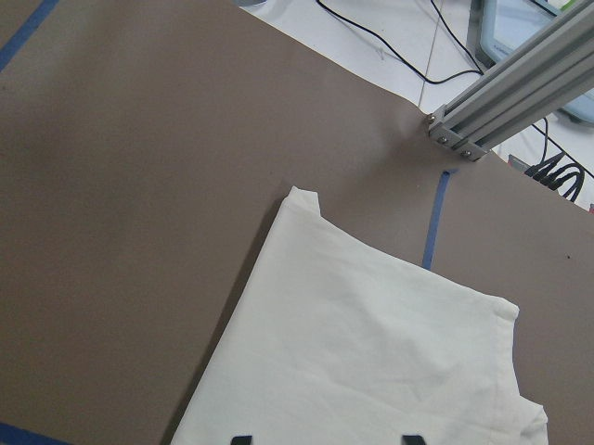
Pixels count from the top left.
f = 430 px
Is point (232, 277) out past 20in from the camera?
no
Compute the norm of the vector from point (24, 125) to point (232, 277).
roughly 7.3in
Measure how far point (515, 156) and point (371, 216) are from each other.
roughly 15.4in
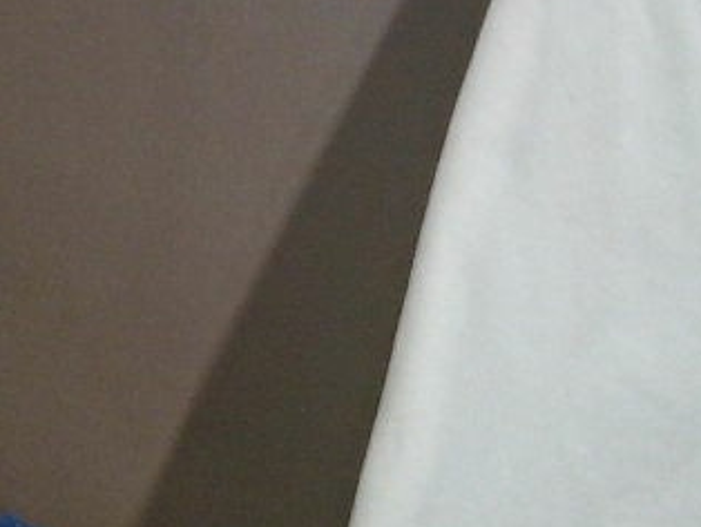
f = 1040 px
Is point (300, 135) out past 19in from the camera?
no
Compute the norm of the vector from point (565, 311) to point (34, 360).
roughly 4.4in
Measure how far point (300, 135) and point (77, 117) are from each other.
roughly 1.8in
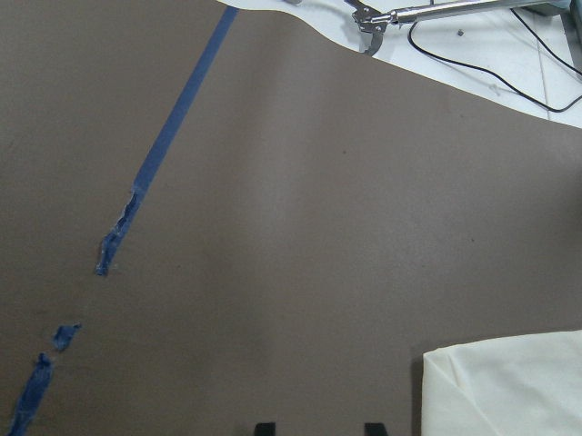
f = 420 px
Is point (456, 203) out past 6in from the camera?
yes
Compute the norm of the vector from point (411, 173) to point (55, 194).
roughly 9.4in
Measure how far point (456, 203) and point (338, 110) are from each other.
roughly 4.5in
